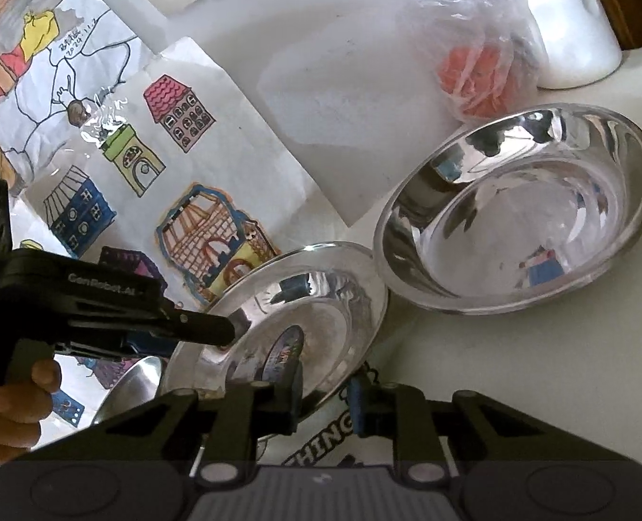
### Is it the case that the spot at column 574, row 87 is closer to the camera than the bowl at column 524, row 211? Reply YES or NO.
NO

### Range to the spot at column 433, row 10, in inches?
8.7 in

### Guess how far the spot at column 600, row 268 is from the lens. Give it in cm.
9.2 cm

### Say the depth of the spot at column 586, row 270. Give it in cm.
9.5 cm

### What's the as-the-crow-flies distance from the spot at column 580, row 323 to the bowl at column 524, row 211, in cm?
7.5 cm

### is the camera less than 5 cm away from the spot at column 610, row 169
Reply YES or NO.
NO

